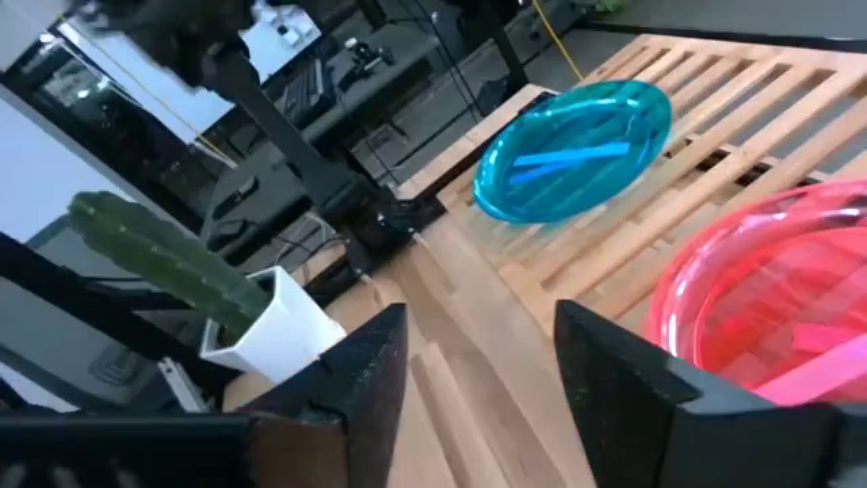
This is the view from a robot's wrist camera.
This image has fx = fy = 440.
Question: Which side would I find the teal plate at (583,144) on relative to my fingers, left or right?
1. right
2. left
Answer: 1

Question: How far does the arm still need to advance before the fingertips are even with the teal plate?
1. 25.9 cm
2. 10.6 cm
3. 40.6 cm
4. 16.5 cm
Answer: 1

